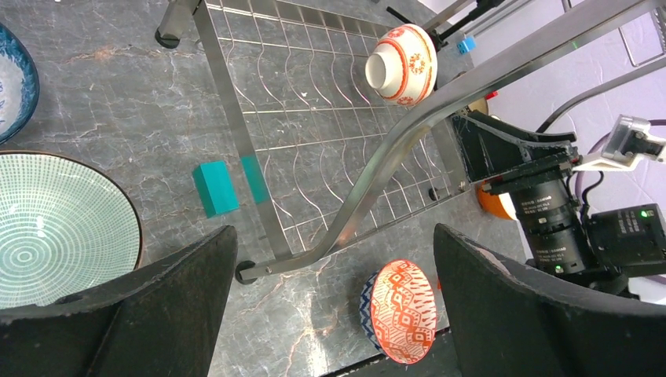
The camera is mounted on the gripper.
The forward offset of the green bowl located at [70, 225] from the gripper's fingertips along the tool axis is 0.05 metres.
The green bowl lies to the gripper's left.
Considering the dish rack located at [311, 119] and the teal block located at [214, 184], the one nearest the gripper tips turns out to be the teal block.
